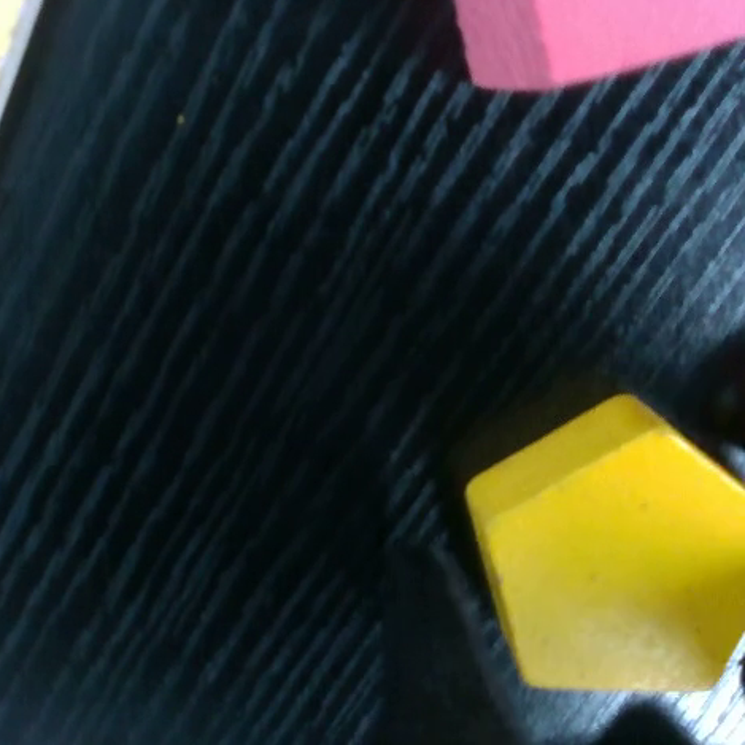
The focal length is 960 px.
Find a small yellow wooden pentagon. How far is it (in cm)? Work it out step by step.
Position in the image: (609, 526)
Edge pixels: (606, 402), (606, 688)
Span in pixels = 688 − 402 = 286 px
Physical span ≈ 3.4 cm
Distance from the camera = focal length × physical span ÷ span in pixels = 960 × 3.4 ÷ 286 = 11.4 cm
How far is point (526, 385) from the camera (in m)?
0.116
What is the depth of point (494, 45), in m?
0.092
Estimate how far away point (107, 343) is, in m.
0.117
